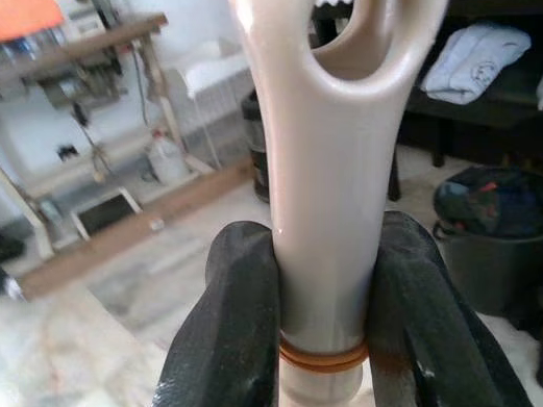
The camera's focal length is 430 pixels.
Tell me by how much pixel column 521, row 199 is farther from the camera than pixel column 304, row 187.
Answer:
81.9 cm
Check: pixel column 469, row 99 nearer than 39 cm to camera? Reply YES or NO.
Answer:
NO
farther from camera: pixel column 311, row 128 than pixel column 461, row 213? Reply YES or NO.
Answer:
NO
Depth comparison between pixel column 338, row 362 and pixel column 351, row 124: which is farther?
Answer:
pixel column 338, row 362
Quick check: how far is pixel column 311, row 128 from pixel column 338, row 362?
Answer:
5.5 cm
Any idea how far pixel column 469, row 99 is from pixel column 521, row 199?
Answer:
25.2 cm
